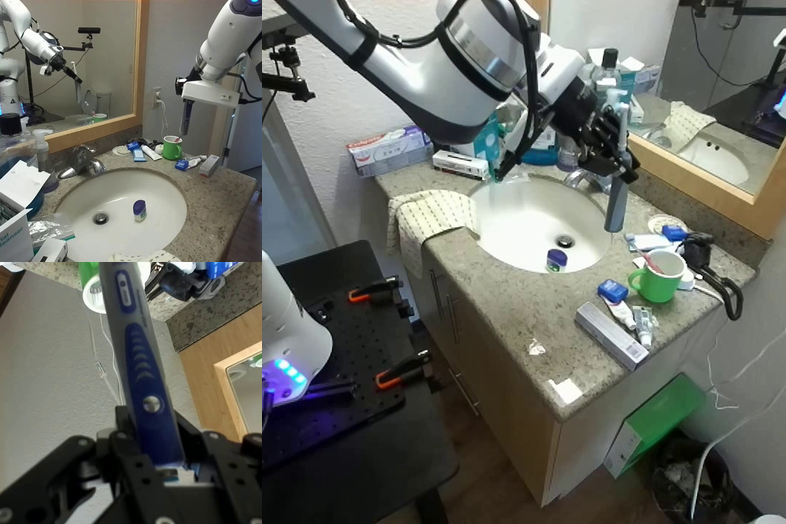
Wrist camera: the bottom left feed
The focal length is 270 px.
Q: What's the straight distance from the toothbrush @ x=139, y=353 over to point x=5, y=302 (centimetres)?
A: 164.3 cm
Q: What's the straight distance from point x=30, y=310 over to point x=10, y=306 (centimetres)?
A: 31.7 cm
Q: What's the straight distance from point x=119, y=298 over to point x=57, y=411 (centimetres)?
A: 82.1 cm
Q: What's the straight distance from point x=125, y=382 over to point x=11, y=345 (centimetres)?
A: 139.5 cm
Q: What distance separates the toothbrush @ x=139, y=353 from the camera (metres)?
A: 0.148 m
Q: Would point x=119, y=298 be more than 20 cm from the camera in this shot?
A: no
